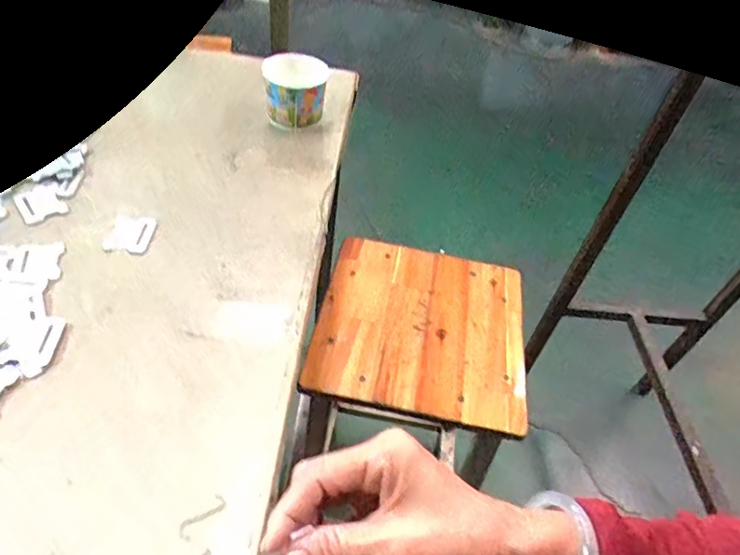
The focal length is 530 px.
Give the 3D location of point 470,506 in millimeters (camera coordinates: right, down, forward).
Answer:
(50, 113, 264)

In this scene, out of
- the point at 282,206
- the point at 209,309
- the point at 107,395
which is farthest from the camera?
the point at 282,206

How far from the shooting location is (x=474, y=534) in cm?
25.4

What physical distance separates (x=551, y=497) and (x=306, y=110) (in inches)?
23.16

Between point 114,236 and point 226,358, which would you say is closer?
point 226,358

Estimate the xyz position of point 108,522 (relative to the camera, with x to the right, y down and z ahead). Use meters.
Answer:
(-0.189, 0.178, 0.386)

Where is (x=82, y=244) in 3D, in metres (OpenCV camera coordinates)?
(-0.307, -0.035, 0.568)

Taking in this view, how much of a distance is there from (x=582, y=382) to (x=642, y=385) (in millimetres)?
152

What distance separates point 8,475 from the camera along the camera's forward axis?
399mm

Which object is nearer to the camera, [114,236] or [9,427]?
[9,427]

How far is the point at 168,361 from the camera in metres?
0.480

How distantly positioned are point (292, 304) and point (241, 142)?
0.994 ft

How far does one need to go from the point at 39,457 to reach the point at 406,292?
50.7 cm

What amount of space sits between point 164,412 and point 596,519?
0.336 metres

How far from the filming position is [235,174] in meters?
0.685

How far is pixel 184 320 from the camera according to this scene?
51.5 centimetres

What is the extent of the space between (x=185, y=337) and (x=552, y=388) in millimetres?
1306

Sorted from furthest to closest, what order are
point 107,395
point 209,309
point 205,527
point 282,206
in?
point 282,206 → point 209,309 → point 107,395 → point 205,527

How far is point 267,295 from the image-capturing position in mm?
549

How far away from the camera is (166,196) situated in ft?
2.094

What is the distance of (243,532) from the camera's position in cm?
38.8

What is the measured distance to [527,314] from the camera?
53.88 inches

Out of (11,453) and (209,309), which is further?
(209,309)
